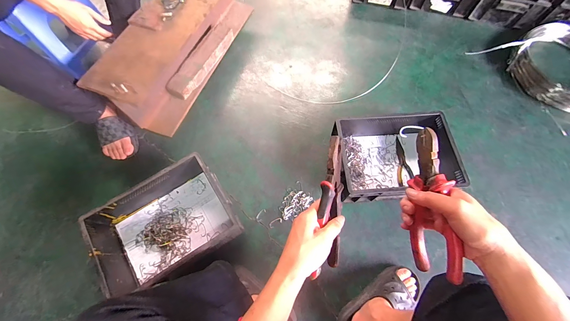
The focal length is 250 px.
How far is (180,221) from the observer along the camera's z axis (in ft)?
2.400

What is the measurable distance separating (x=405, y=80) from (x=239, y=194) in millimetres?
771

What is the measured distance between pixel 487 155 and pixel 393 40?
0.565 metres

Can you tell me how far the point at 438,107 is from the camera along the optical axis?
90.8 cm

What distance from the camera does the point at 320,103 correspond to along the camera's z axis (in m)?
0.919

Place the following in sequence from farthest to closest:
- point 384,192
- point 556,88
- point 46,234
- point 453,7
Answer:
point 453,7
point 556,88
point 46,234
point 384,192

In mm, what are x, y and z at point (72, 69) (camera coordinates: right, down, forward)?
(-793, -338, 920)

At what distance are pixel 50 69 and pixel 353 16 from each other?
3.654ft

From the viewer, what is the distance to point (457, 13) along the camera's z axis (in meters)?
1.075

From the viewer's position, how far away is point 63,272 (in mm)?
683

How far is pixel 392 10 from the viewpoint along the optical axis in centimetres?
111.2

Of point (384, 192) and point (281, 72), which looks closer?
point (384, 192)

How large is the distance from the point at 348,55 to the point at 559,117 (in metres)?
0.771

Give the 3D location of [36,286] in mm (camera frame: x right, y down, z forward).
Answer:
(-673, 342, 669)

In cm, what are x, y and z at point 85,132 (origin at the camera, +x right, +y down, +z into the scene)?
(-68.7, -9.6, 85.1)

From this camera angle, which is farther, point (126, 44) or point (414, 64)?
point (414, 64)

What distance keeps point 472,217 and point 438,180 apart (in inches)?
2.09

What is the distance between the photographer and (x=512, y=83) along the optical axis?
0.944m

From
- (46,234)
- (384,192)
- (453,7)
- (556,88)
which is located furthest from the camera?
(453,7)

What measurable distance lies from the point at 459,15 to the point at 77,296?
5.564 ft

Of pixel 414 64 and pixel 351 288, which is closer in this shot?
pixel 351 288

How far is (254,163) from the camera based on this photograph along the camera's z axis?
818 millimetres

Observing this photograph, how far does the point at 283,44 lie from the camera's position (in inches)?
41.48
